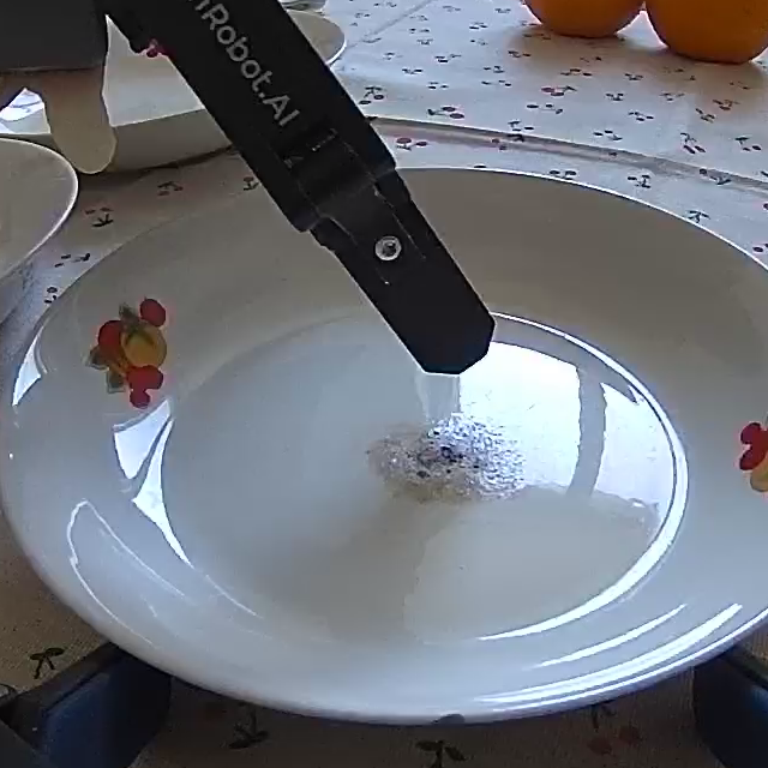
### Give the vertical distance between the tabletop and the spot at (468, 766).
around 0.0 cm

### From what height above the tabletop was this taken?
around 13.3 cm

